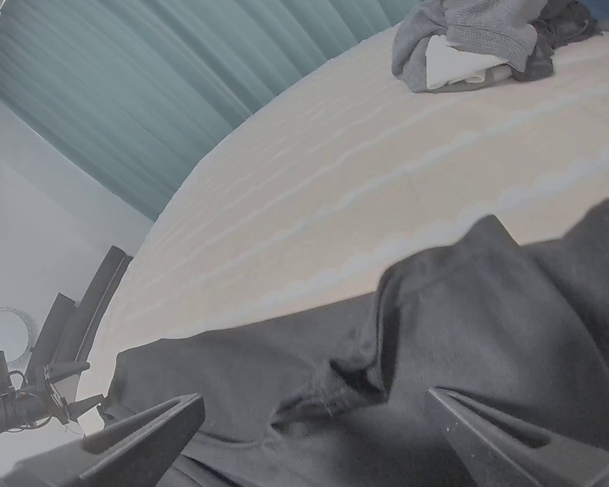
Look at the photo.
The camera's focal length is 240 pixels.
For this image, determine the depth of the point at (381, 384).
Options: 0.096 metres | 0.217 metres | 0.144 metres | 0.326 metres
0.096 metres
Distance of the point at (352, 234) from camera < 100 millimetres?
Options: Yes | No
No
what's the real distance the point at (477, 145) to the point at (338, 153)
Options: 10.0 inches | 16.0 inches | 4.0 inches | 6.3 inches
6.3 inches
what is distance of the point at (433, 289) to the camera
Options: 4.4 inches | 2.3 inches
4.4 inches
